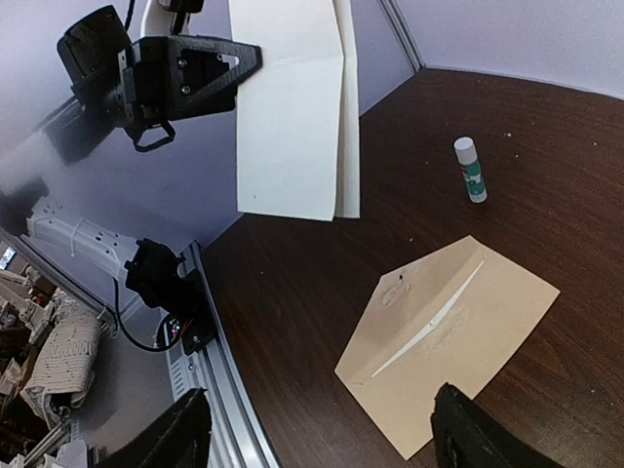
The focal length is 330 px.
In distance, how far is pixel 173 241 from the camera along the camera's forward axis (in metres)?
0.693

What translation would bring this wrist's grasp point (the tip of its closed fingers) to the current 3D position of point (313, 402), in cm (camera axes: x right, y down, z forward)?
(-0.5, 13.3, 24.0)

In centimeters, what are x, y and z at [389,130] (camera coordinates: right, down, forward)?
(14.3, -19.8, 61.6)

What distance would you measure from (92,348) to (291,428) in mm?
552

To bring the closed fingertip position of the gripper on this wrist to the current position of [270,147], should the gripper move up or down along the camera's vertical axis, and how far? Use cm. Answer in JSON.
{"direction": "up", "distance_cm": 10.7}

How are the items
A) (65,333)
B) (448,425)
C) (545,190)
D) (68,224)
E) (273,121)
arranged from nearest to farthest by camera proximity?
(448,425) < (273,121) < (545,190) < (68,224) < (65,333)

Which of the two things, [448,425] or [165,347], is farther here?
[165,347]

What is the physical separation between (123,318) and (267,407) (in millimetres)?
518

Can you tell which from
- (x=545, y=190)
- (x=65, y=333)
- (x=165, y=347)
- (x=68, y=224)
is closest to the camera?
(x=545, y=190)

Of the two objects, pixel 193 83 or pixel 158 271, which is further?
pixel 158 271

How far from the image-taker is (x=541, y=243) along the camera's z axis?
1.009 ft

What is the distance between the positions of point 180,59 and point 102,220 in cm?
53.8

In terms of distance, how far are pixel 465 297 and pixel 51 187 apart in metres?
0.741

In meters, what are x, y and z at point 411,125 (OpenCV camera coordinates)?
(0.181, -0.202, 0.588)

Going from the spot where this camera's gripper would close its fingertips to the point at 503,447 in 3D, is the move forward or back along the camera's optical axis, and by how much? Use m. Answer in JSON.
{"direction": "back", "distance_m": 0.038}

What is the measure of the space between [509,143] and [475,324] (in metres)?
0.289

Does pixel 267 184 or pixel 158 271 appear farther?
pixel 158 271

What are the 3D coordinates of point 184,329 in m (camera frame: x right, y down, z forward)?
(-0.222, 0.164, 0.512)

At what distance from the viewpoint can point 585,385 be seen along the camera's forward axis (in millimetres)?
196

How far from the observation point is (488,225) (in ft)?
1.187

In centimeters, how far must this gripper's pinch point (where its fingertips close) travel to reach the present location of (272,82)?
18.4

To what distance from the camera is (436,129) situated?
540 millimetres

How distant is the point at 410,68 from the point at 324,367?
77.5 centimetres

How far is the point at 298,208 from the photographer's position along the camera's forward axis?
0.637 ft

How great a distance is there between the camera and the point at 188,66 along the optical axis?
0.211 meters

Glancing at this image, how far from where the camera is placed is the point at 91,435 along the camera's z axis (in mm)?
464

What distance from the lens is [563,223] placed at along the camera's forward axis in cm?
30.3
